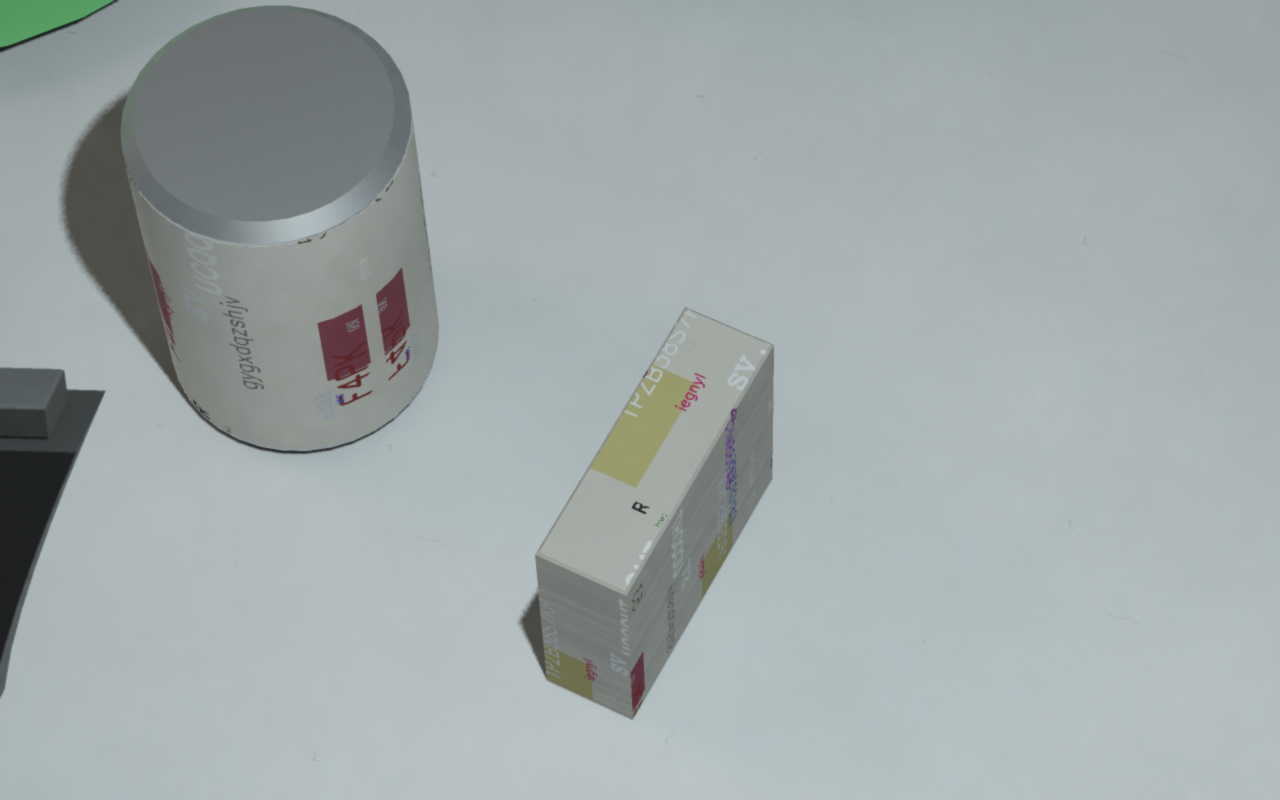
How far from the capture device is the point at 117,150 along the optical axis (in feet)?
3.62

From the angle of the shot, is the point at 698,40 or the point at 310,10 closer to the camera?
the point at 310,10

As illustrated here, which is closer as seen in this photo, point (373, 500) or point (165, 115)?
point (165, 115)

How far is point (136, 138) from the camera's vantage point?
973mm

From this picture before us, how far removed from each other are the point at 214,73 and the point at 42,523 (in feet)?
1.28

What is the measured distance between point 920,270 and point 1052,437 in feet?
0.21

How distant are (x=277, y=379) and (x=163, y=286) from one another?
3.9 centimetres

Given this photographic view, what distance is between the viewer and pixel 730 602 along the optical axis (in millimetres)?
1025

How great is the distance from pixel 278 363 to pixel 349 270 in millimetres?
41

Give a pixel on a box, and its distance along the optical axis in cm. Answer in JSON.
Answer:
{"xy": [657, 512], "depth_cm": 96.0}

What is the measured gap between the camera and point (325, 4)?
1.13 meters

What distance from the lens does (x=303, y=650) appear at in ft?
3.35

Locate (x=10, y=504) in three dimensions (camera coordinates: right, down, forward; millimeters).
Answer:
(-99, 16, 605)

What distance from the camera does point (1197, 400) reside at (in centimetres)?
105.4

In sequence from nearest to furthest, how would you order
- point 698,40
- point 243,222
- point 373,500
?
point 243,222
point 373,500
point 698,40

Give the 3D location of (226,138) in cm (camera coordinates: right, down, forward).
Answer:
(-10.4, -6.6, 97.2)

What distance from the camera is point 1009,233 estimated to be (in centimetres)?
108.3

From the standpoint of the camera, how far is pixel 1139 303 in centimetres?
107.0
